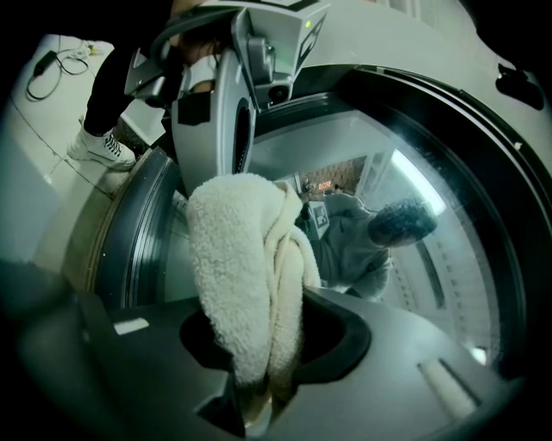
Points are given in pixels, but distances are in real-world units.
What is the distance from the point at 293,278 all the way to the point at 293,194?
6.4cm

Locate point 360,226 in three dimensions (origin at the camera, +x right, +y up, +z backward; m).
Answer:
(0.367, -0.036, -0.518)

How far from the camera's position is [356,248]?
1.636 ft

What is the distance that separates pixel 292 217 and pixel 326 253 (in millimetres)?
500

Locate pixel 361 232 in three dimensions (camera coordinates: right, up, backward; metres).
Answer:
(0.370, -0.062, -0.508)

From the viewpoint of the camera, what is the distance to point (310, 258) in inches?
4.06

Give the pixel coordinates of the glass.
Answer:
[422, 171]

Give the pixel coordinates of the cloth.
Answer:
(245, 293)

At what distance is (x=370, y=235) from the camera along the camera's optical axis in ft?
1.592

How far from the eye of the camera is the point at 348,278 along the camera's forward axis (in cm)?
48.6

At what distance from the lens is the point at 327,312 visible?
61 millimetres

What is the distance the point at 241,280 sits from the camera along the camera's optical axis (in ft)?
0.211

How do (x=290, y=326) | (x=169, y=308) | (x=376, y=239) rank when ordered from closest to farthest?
(x=169, y=308)
(x=290, y=326)
(x=376, y=239)

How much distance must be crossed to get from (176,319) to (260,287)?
47mm

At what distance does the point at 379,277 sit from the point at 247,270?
0.600m

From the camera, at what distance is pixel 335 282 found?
1.659 ft

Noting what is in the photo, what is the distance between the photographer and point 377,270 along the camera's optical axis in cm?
44.3

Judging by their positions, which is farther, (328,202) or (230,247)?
(328,202)

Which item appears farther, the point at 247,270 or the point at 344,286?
the point at 344,286
